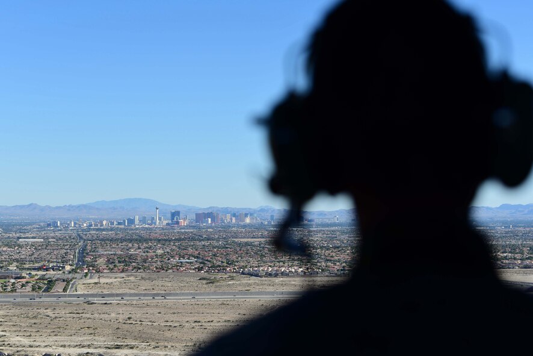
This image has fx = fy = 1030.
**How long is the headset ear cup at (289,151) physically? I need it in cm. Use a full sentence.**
The true length of the headset ear cup at (289,151), not its pixel size, is 10.0 cm.

